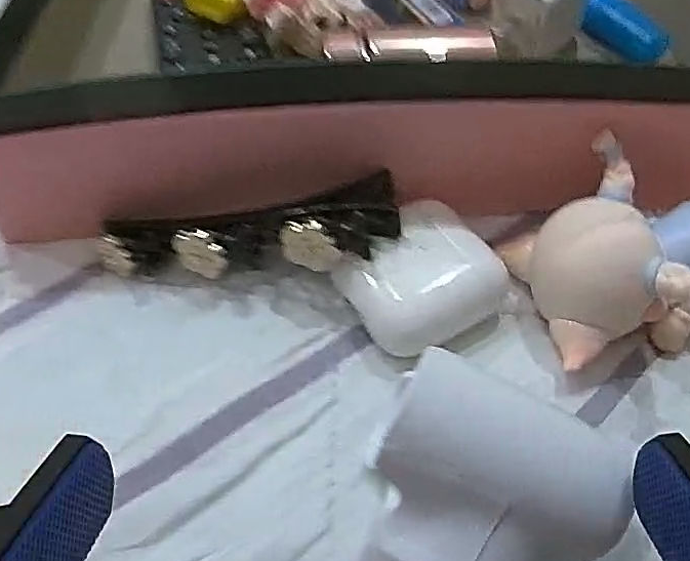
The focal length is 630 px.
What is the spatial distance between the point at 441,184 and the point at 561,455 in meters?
0.102

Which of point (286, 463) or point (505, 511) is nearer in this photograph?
point (505, 511)

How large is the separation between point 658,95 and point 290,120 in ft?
0.354

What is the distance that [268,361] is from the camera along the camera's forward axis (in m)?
0.170

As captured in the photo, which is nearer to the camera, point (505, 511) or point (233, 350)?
point (505, 511)

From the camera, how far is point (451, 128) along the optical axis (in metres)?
0.172

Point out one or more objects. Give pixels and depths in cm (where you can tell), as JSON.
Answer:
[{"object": "pink metallic tube", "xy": [414, 47]}, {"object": "glossy white rounded earbud case", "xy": [424, 290], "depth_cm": 16.4}, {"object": "blue dress", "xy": [640, 270], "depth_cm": 15.3}]

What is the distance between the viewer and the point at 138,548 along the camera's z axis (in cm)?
13.9

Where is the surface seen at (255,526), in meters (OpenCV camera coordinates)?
(-0.022, 0.059, 0.143)

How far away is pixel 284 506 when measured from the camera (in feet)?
0.482

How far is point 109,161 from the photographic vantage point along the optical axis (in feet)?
0.564

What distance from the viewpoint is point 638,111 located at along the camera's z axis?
16.8 centimetres

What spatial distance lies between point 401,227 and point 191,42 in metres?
0.119

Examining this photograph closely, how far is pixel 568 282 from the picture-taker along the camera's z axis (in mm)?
160

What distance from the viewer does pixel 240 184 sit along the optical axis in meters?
0.183

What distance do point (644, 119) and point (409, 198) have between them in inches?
3.03

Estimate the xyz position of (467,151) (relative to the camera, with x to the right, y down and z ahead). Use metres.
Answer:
(0.035, -0.037, 0.179)

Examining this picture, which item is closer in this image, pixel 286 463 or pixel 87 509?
pixel 87 509
